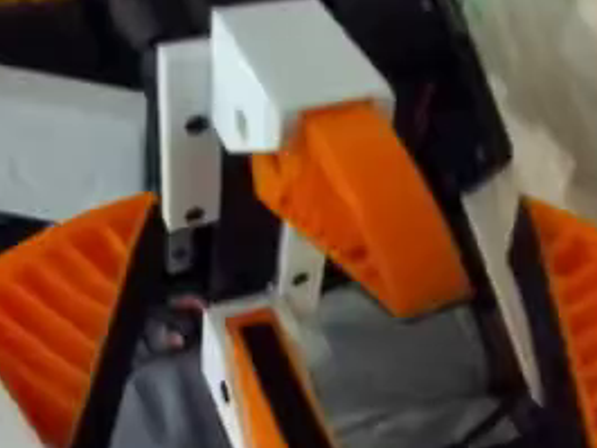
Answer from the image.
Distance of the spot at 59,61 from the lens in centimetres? 31.4
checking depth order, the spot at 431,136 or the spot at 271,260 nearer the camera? spot at 271,260
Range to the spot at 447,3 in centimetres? 44.0
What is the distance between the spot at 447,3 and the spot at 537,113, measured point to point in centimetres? 8.5
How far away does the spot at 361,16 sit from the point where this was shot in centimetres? 42.6
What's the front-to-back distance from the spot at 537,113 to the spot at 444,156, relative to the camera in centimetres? 7.6
